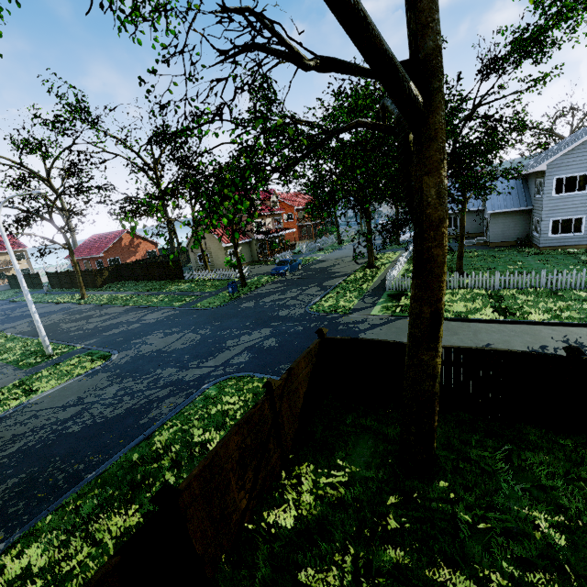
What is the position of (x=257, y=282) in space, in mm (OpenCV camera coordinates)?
(-3447, -1091, 27922)

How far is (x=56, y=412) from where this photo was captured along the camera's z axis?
35.6 feet

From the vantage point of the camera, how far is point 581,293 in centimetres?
1427

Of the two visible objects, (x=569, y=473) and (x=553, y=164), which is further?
(x=553, y=164)

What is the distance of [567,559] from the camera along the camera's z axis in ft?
14.3

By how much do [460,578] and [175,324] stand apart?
18.1 metres

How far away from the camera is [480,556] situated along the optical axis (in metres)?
4.57

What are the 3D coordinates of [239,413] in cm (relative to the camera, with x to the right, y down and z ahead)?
(-167, 371, 911)

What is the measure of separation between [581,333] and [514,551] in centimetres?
1031

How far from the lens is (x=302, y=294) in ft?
71.4

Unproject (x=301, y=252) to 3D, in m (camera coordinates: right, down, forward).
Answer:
(1.13, -5.91, 42.47)

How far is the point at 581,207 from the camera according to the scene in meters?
21.4

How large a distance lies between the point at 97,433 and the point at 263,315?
34.1 feet

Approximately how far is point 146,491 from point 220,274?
25.4 metres

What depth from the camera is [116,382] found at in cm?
1241

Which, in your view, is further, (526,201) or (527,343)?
(526,201)

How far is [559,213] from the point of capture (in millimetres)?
22109

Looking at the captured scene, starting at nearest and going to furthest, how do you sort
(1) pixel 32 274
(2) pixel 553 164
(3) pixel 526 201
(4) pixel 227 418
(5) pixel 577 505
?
(5) pixel 577 505
(4) pixel 227 418
(2) pixel 553 164
(3) pixel 526 201
(1) pixel 32 274

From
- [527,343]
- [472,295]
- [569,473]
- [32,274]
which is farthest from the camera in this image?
[32,274]

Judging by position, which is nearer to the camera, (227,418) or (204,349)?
(227,418)

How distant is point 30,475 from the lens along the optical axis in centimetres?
796

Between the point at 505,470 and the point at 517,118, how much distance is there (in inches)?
526

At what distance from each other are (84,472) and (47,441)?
266cm
